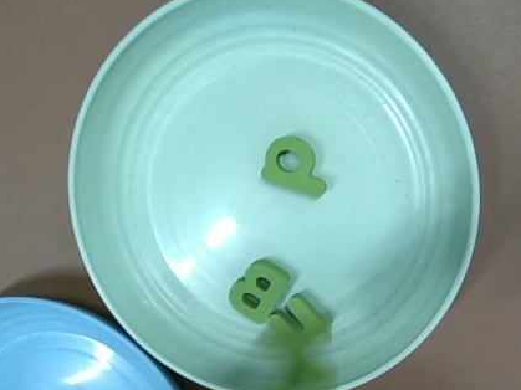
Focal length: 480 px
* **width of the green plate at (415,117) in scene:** 19.7 centimeters
